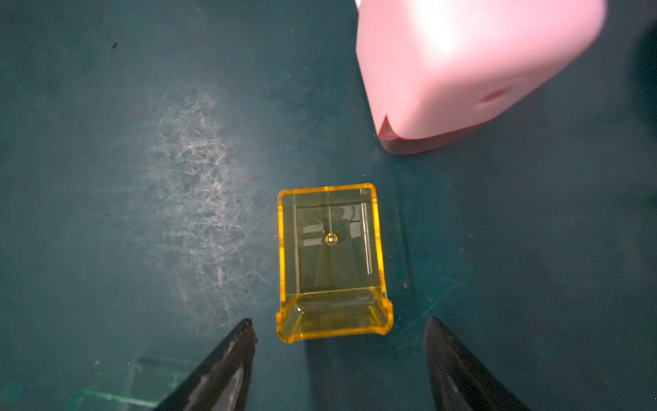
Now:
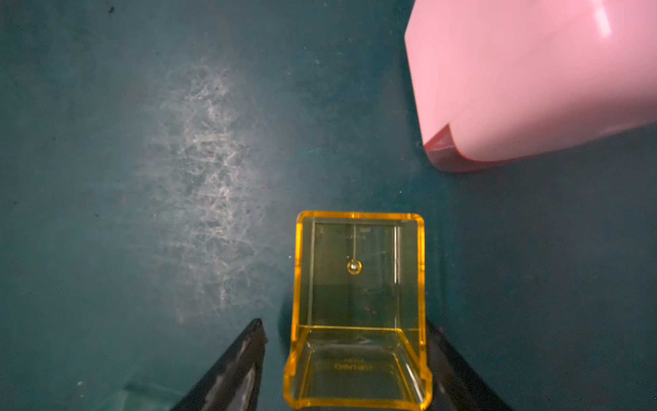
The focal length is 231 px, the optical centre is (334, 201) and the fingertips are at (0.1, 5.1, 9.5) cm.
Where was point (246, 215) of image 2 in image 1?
[237, 205]
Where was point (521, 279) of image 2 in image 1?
[467, 238]
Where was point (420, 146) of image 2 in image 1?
[376, 137]
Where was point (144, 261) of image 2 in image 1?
[151, 251]
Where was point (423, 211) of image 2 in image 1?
[381, 188]
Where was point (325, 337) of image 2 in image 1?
[308, 297]
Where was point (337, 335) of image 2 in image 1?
[318, 295]
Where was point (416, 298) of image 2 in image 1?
[377, 252]
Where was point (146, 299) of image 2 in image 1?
[153, 282]
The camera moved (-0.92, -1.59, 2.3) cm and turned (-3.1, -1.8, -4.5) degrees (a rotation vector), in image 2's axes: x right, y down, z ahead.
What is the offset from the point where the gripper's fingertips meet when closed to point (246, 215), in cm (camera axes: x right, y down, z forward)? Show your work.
Match in image 1: (237, 205)
Lens distortion: small
With the camera's turn undone = (237, 205) rotated by (3.1, 1.8, 4.5) degrees = (246, 185)
Parallax in y = 185 - 215 = -30 px
Pixels from centre = 185 - 201 = -16 px
Depth = (focal length * move down - pixels from centre * move ahead) / parallax = (231 * (-1.59) - (-16) * 2.3) / (-30) = (-367.29 - (-36.8)) / (-30) = -330.49 / (-30) = 11.0 cm
Right of the camera = (x - centre x) * depth / focal length = (246 - 334) * 11.0 / 231 = -4.2 cm
Down from the camera = (y - centre y) * depth / focal length = (215 - 201) * 11.0 / 231 = 0.7 cm
From the fingertips = (right, down, depth) - fingertips = (-4.2, 0.7, 11.0) - (0.1, 5.1, 9.5) = (-4.3, -4.4, 1.5) cm
Would closing now pinch that exact spot? no
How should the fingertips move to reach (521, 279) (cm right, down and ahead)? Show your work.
Match in image 1: (467, 238)
Lens distortion: small
With the camera's turn undone = (467, 238) rotated by (3.1, 1.8, 4.5) degrees = (473, 237)
Parallax in x = 473 - 521 = -48 px
Pixels from centre = 473 - 334 = 139 px
Depth = (focal length * move right - pixels from centre * move ahead) / parallax = (231 * (-0.92) - 139 * 2.3) / (-48) = (-212.52 - 319.7) / (-48) = -532.22 / (-48) = 11.1 cm
Right of the camera = (x - centre x) * depth / focal length = (521 - 334) * 11.1 / 231 = 9.0 cm
Down from the camera = (y - centre y) * depth / focal length = (279 - 201) * 11.1 / 231 = 3.7 cm
From the fingertips = (right, down, depth) - fingertips = (9.0, 3.7, 11.1) - (0.1, 5.1, 9.5) = (8.9, -1.4, 1.6) cm
Would closing now pinch that exact spot? no
